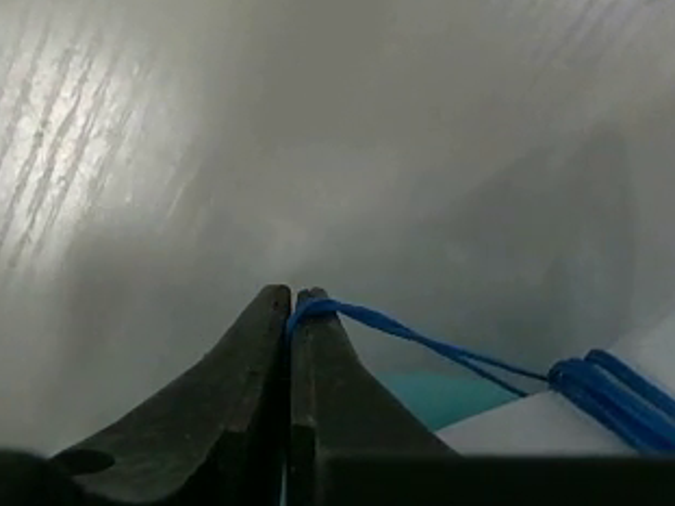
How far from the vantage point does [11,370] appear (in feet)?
0.633

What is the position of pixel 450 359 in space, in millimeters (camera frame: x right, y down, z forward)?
(27, 25, 204)

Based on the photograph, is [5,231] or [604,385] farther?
[604,385]

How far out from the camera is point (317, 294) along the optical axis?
144 mm

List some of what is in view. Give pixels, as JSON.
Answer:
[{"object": "thin blue cable", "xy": [632, 398]}]

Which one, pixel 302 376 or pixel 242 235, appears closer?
pixel 302 376

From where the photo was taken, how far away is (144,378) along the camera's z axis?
19.8cm

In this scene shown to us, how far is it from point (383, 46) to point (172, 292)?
0.070 m

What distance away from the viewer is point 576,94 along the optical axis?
17.7 cm

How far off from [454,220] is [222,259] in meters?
0.051

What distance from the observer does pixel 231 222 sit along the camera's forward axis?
0.182m

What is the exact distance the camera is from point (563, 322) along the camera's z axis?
20.3cm

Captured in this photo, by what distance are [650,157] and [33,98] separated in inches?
5.13

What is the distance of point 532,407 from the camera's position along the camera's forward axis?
20.5 centimetres

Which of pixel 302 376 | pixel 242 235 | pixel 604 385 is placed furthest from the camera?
pixel 604 385

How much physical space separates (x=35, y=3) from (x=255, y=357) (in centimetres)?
9.0

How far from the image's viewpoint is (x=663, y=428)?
0.678 ft

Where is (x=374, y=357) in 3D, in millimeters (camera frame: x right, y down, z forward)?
(9, 24, 202)
